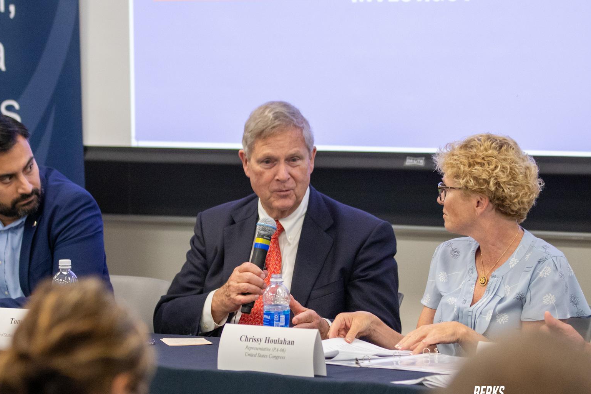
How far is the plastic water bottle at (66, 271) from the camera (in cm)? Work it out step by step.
Edge pixels: (52, 278), (77, 278)
Physical span ≈ 6.5 cm
Span in the image = 77 - 52 = 25 px
Focal length ≈ 2220 px
Distance = focal length · physical span / span in the image = 2220 · 6.5 / 25 = 577.2 cm
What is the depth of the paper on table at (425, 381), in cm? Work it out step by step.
Edge pixels: (391, 383), (451, 378)
Physical span ≈ 13.7 cm
Span in the image = √((451 - 391)² + (383 - 378)²) = 60 px
Distance = focal length · physical span / span in the image = 2220 · 13.7 / 60 = 506.9 cm
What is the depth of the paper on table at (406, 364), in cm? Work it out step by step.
Edge pixels: (362, 360), (458, 369)
Physical span ≈ 22.7 cm
Span in the image = √((458 - 362)² + (369 - 360)²) = 96 px
Distance = focal length · physical span / span in the image = 2220 · 22.7 / 96 = 524.9 cm
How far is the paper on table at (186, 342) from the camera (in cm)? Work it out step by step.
Edge pixels: (163, 342), (210, 341)
Physical span ≈ 11.5 cm
Span in the image = √((210 - 163)² + (342 - 341)²) = 47 px
Distance = focal length · physical span / span in the image = 2220 · 11.5 / 47 = 543.2 cm
